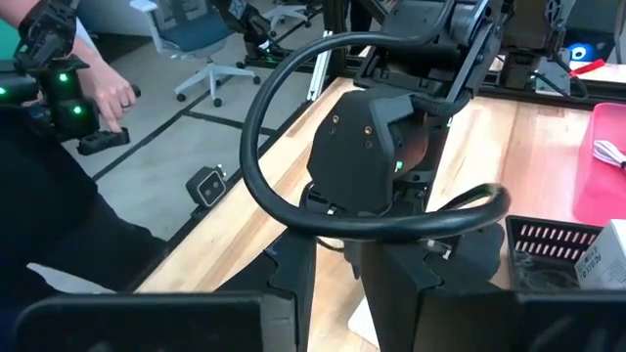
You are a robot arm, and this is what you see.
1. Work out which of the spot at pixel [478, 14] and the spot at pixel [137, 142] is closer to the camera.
the spot at pixel [478, 14]
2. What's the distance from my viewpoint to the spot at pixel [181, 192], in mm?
1846 millimetres
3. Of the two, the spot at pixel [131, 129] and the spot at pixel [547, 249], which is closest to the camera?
the spot at pixel [547, 249]
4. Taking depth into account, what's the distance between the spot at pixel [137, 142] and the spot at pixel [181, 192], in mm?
777 millimetres
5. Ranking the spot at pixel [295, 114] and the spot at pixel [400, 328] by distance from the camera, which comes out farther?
the spot at pixel [295, 114]
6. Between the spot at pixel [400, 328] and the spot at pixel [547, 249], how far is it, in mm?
375 millimetres
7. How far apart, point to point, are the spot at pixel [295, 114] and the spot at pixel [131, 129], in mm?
2272 millimetres
